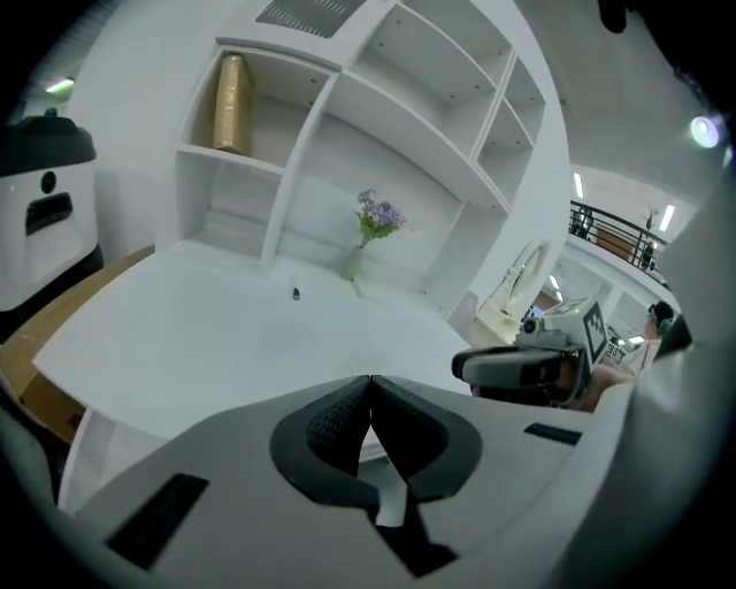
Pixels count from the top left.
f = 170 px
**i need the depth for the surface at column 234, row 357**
approx. 209 millimetres

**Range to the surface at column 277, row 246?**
approx. 582 millimetres

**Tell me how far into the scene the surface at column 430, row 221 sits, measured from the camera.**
approx. 746 millimetres

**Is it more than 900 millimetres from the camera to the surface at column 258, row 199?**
no

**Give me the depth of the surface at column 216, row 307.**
approx. 261 millimetres

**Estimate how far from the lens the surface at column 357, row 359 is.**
approx. 322 millimetres

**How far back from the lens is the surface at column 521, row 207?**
approx. 895 millimetres

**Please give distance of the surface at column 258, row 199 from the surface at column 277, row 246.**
approx. 179 millimetres

